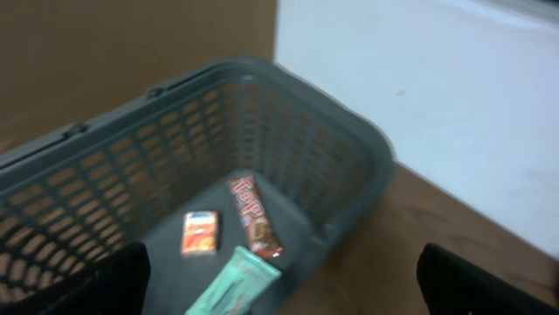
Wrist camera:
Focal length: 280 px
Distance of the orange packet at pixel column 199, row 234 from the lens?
roughly 47.9 centimeters
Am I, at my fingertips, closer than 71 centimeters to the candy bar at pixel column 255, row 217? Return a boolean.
true
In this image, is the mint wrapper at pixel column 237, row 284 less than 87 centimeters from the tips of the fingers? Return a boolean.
true
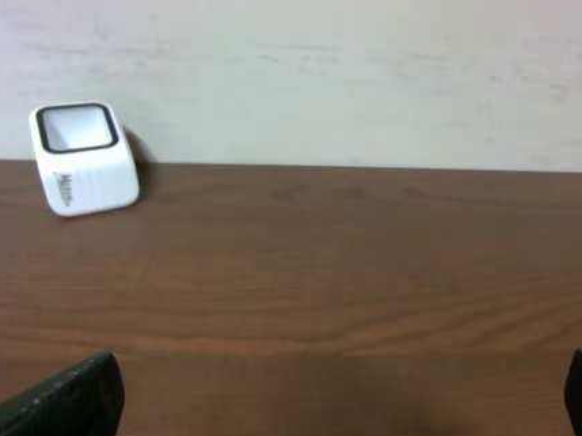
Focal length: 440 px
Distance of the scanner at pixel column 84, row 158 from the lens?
roughly 44.2 centimeters
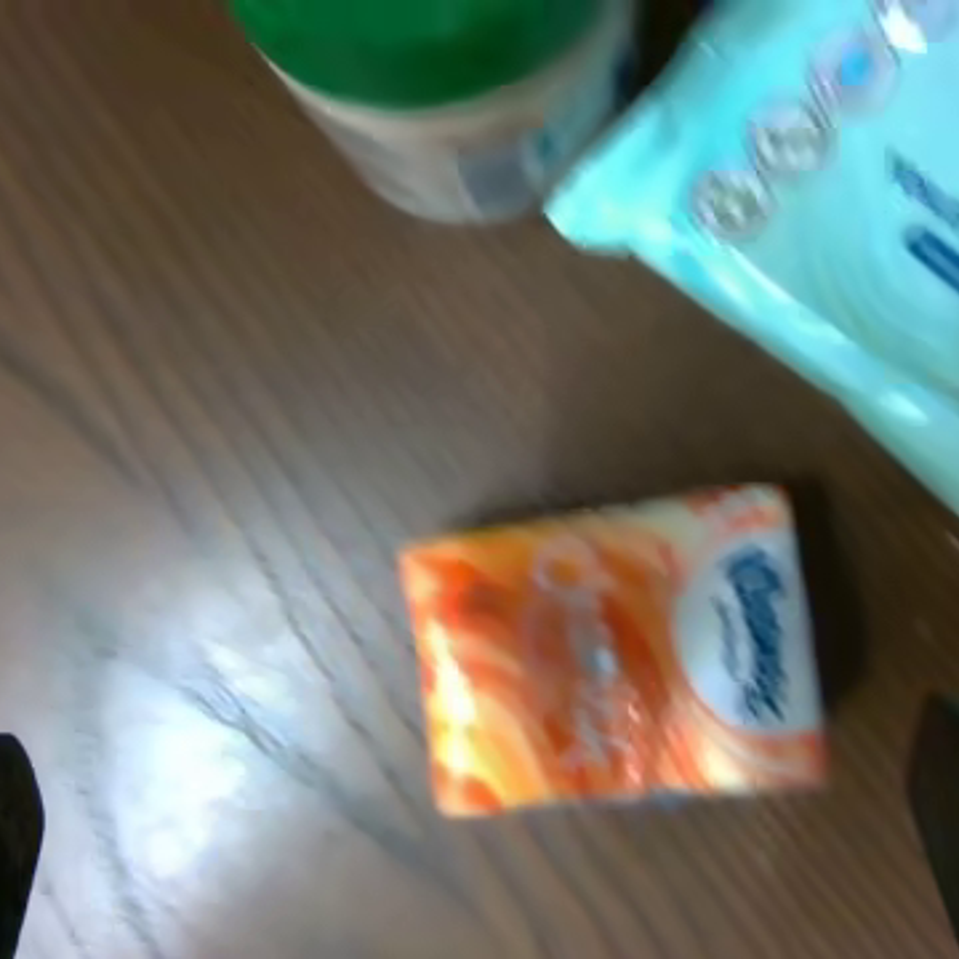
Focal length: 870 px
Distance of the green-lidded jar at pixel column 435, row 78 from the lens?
roughly 11.9 centimeters
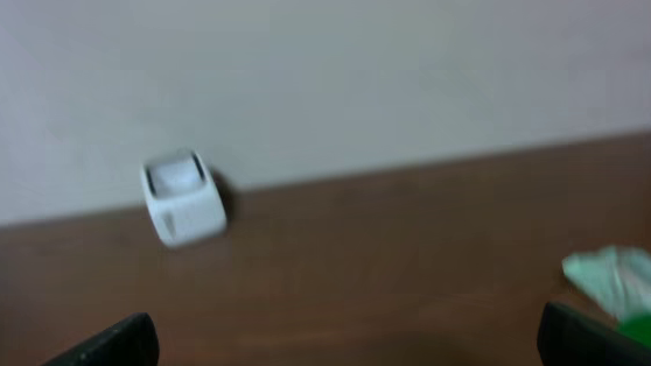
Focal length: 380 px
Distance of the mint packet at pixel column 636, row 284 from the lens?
roughly 29.3 centimeters
